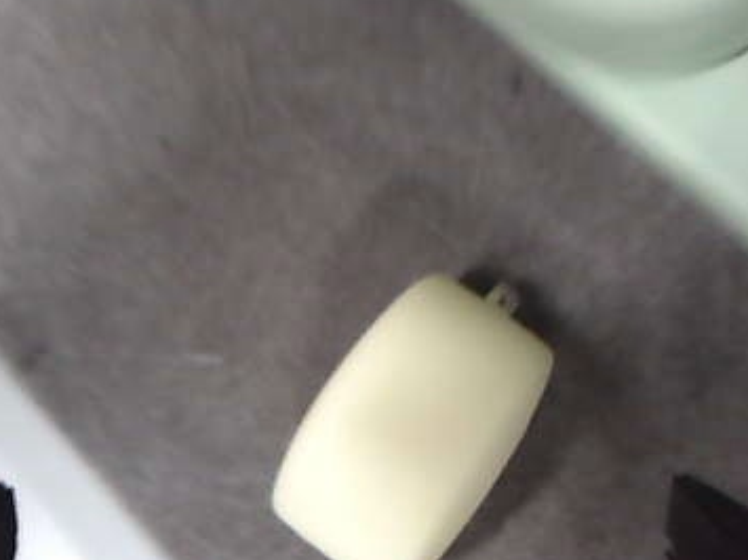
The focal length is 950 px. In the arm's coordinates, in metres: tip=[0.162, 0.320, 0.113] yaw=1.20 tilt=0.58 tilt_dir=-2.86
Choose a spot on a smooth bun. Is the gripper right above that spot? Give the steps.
Smooth bun: pixel (416, 436)
Where the gripper would land: (451, 468)
Offset right in the image ≈ -0.007 m
Offset up in the image ≈ 0.005 m
Image right, in the arm's axes = (cos(yaw), sin(yaw)) = (cos(1.20), sin(1.20)) = (0.362, 0.932)
Image up, in the arm's axes = (-sin(yaw), cos(yaw)) = (-0.932, 0.362)
Move = offset right * image right + offset up * image up = -0.007 * (0.362, 0.932) + 0.005 * (-0.932, 0.362) = (-0.007, -0.005) m
Goal = tip + move = (0.162, 0.320) + (-0.007, -0.005) = (0.155, 0.315) m
Length of the move = sqrt((-0.007)^2 + (-0.005)^2) = 0.009 m
Lined up (within 0.02 m)? 0.009 < 0.02, so yes
